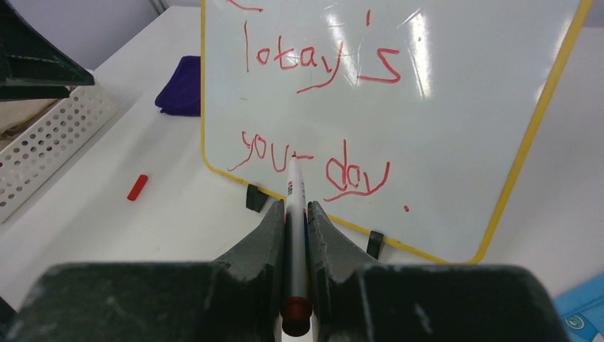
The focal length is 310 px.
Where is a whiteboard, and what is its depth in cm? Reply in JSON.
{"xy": [397, 88], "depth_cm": 26.5}
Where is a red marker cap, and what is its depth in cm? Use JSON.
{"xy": [296, 308], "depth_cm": 8.7}
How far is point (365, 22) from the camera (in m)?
0.264
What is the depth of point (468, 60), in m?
0.232
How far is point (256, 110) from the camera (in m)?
0.352
